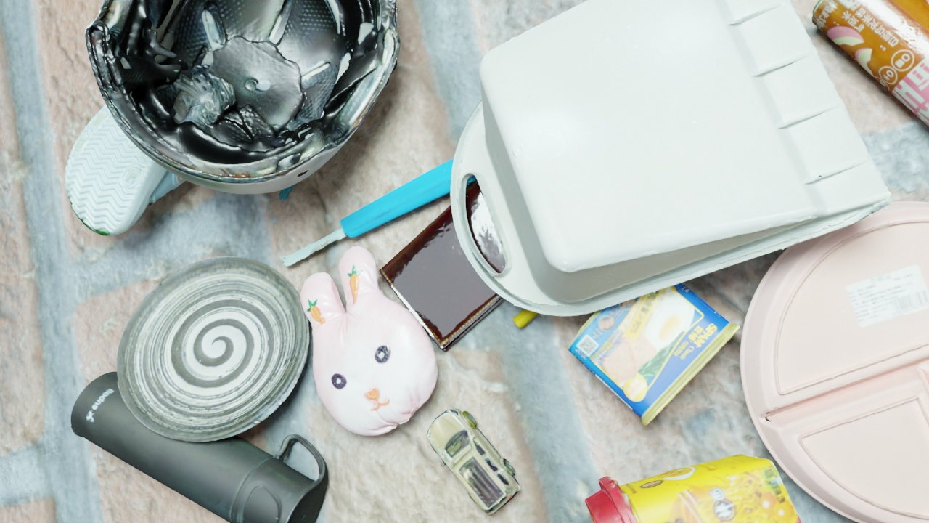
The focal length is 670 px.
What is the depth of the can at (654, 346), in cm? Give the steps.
Edge pixels: (694, 293), (605, 384)
Real size ≈ 9.8 cm
Size in the image = sqrt((694 - 605)^2 + (384 - 293)^2) = 127 px
Depth = focal length * real size / size in the image = 670 * 9.8 / 127 = 51.7 cm
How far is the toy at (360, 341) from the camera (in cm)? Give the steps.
Edge pixels: (309, 276), (409, 419)
Real size ≈ 15.3 cm
Size in the image = sqrt((409 - 309)^2 + (419 - 276)^2) = 174 px
Depth = focal length * real size / size in the image = 670 * 15.3 / 174 = 58.9 cm
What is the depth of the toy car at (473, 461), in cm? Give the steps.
Edge pixels: (438, 416), (507, 502)
Real size ≈ 9.1 cm
Size in the image = sqrt((507 - 438)^2 + (502 - 416)^2) = 110 px
Depth = focal length * real size / size in the image = 670 * 9.1 / 110 = 55.4 cm
